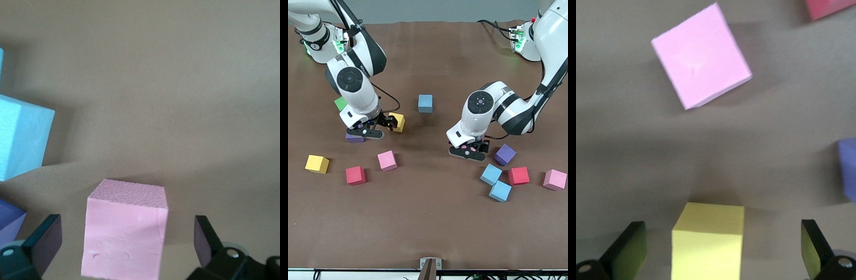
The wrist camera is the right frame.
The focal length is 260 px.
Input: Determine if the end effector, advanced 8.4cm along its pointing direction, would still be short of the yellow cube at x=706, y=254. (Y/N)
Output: N.
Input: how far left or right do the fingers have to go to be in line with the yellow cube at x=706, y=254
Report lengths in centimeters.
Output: Left 1.9cm.
